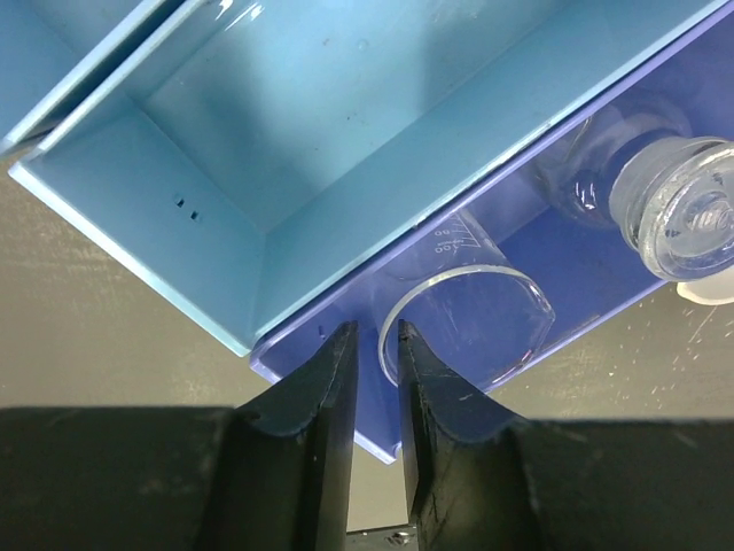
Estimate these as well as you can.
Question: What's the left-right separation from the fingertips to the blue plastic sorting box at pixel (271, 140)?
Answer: 4.1 cm to the left.

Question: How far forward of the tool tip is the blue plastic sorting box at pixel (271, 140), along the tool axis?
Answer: 7.1 cm.

